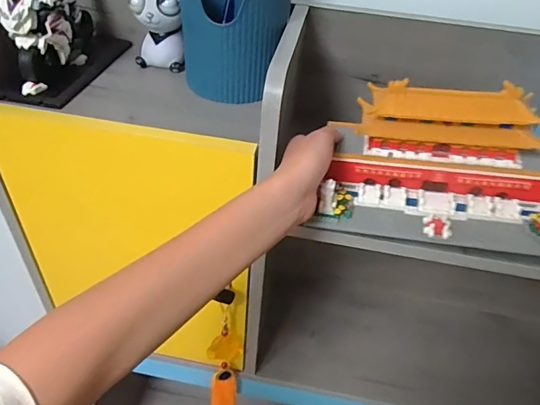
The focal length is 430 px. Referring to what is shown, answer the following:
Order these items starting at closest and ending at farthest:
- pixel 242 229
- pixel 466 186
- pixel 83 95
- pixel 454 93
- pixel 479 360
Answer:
pixel 242 229
pixel 454 93
pixel 466 186
pixel 83 95
pixel 479 360

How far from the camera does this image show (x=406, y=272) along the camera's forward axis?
0.788 meters

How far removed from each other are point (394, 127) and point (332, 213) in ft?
0.324

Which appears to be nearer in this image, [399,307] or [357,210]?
[357,210]

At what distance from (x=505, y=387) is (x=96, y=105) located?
27.82 inches

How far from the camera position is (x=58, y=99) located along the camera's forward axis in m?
0.443

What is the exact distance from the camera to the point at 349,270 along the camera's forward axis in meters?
0.779

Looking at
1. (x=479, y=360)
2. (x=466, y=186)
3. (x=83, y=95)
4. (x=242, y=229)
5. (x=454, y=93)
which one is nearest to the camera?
(x=242, y=229)

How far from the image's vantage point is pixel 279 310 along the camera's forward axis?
2.462 feet

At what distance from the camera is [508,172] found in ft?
1.304

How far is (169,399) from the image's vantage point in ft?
3.547

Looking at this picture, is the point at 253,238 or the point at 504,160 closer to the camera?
the point at 253,238

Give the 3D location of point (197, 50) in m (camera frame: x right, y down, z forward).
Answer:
(-0.075, -0.158, 0.442)

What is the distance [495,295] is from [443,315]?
0.096 meters

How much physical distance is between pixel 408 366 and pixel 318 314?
0.164 m

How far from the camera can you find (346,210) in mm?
412

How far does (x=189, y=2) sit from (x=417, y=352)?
2.075 feet

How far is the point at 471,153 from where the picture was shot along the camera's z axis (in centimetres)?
40.1

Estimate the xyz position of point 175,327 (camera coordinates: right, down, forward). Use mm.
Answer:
(-67, 89, 314)

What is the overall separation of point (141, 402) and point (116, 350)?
889mm

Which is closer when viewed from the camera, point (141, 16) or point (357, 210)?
point (357, 210)

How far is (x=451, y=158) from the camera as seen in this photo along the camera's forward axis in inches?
16.08

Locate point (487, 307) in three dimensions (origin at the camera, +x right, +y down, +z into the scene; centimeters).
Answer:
(36.7, 17.7, 74.5)
